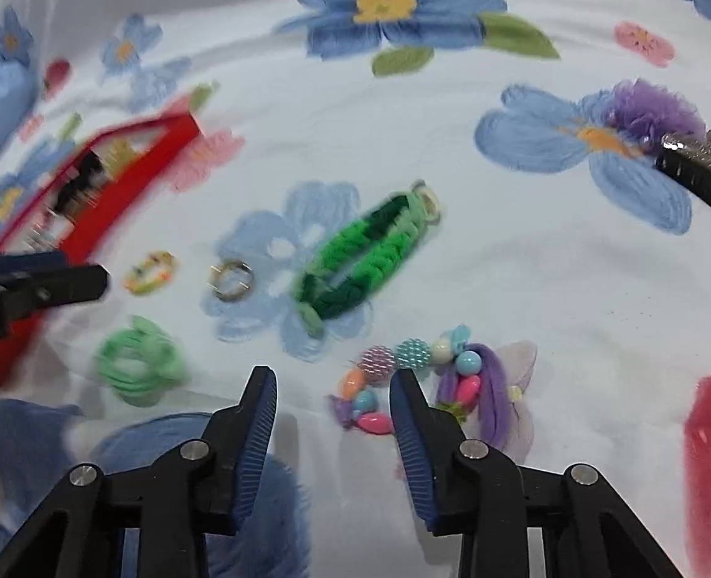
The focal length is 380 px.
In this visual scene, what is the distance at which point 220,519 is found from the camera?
0.063 metres

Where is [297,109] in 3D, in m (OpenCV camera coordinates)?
(-0.045, -0.144, 0.282)

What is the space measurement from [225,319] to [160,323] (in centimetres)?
4.1

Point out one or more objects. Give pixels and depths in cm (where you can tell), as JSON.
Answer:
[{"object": "bed sheet", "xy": [602, 319], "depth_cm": 13.7}, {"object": "bead bracelet", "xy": [388, 381]}]

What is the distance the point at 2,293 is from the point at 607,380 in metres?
0.229

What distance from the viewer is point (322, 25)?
37.2cm

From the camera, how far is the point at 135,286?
210 millimetres

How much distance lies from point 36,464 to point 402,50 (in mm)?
412

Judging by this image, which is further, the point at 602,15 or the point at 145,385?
the point at 602,15

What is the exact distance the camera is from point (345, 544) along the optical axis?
106 millimetres

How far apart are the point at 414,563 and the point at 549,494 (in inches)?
2.24

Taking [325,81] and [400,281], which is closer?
[400,281]

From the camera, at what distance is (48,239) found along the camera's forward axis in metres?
0.291

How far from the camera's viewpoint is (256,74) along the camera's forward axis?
0.344m

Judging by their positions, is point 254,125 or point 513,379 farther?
point 254,125

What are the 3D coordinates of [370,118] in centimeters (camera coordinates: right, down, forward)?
(1.2, -12.1, 25.3)

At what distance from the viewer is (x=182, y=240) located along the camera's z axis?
0.226 metres

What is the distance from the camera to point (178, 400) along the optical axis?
14.9cm
